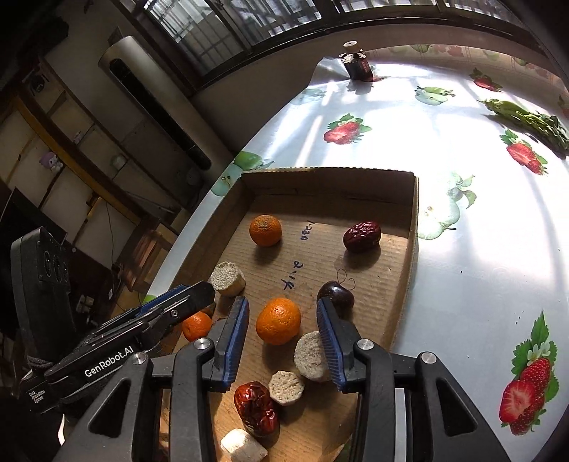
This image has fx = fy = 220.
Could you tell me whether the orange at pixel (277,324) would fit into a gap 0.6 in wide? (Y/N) N
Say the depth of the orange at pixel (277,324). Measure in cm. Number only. 13.9
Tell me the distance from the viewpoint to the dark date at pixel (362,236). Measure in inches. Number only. 6.2
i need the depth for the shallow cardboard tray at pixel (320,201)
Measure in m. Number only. 0.216
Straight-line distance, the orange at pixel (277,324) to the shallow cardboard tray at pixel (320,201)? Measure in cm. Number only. 13.2
